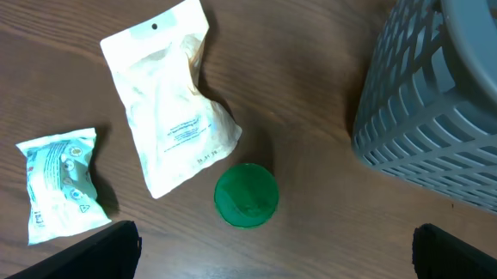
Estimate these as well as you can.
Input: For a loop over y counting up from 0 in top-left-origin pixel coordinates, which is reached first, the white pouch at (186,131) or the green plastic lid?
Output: the white pouch
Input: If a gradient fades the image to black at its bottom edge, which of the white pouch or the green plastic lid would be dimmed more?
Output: the green plastic lid
